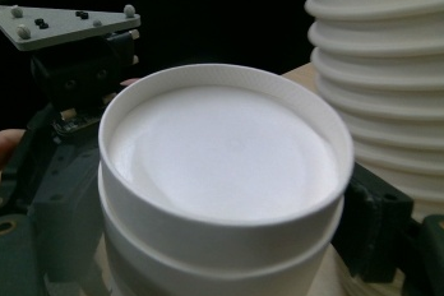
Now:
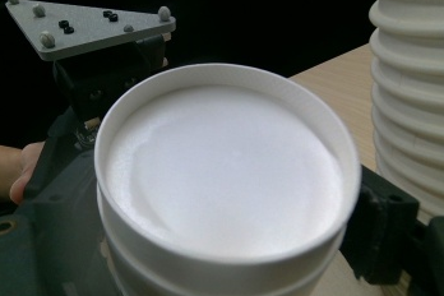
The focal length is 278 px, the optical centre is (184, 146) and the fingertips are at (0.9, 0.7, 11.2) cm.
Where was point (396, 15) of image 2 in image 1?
[330, 4]
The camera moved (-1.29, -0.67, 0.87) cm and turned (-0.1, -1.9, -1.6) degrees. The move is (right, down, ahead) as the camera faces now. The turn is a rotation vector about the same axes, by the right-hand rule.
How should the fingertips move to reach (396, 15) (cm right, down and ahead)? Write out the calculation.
Same point in image 1: (330, 4)
Lens distortion: small
With the camera's turn undone = (330, 4) rotated by (0.1, 1.9, 1.6) degrees = (346, 5)
Parallax in x = 346 - 396 = -50 px
Pixels from centre = 346 - 184 = 162 px
Depth = (focal length · move right - pixels from centre · move ahead) / parallax = (278 · (-1.29) - 162 · 0.87) / (-50) = (-358.62 - 140.94) / (-50) = -499.56 / (-50) = 10.0 cm
Right of the camera = (x - centre x) · depth / focal length = (396 - 184) · 10.0 / 278 = 7.6 cm
Down from the camera = (y - centre y) · depth / focal length = (15 - 146) · 10.0 / 278 = -4.7 cm
From the fingertips = (right, down, depth) - fingertips = (7.6, -4.7, 10.0) - (0.9, 0.7, 11.2) = (6.7, -5.4, -1.2) cm
Is that point where the fingertips would close? no
